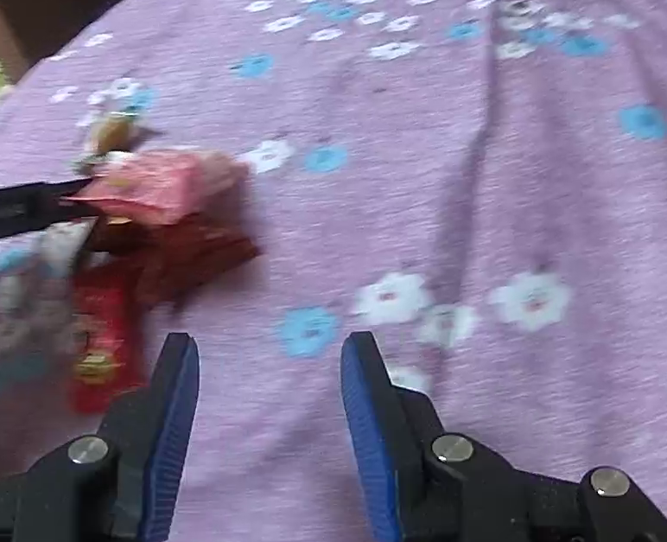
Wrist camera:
Q: From this vantage point, how far off is the spot at 416,197? I need it in inches.
A: 8.2
Q: Distance of the spot at 606,67 from the lens? I need it in inches.
A: 8.7
Q: Estimate, in the real 3D scene, the distance from the spot at 630,192 to the spot at 606,67. I need it in inches.
A: 3.2
